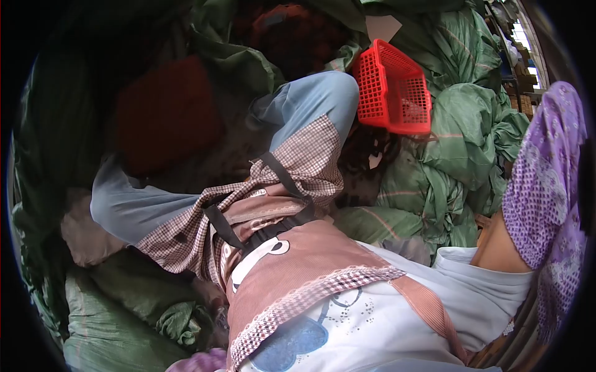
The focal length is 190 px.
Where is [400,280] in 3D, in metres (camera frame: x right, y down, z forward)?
(0.092, 0.086, 0.145)

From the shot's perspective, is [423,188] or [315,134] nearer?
[315,134]

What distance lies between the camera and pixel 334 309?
128mm

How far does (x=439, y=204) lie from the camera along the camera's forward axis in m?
0.841

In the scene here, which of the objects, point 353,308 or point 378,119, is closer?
point 353,308

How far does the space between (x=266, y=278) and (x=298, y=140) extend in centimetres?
27.3

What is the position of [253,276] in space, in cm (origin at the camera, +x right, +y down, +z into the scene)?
(-5.8, 10.7, 20.8)

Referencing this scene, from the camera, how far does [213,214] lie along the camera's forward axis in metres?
0.281

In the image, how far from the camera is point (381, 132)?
924 millimetres

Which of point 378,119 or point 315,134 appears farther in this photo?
point 378,119

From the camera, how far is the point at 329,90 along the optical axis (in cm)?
35.5

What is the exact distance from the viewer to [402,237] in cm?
75.1

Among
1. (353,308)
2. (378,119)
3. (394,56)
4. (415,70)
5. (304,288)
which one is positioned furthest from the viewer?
(415,70)

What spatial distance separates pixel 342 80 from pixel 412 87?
81.8 centimetres

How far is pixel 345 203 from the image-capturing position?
2.926 feet

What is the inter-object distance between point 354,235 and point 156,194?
0.722m

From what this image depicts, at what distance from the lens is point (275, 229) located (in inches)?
12.17

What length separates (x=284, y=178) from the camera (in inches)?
14.25

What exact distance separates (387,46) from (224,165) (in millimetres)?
809

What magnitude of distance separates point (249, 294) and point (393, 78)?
1056 millimetres

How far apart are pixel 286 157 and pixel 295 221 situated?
13.4cm

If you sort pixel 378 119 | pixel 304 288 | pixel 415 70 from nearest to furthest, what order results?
1. pixel 304 288
2. pixel 378 119
3. pixel 415 70

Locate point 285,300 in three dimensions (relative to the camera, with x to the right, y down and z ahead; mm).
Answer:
(-14, 97, 143)
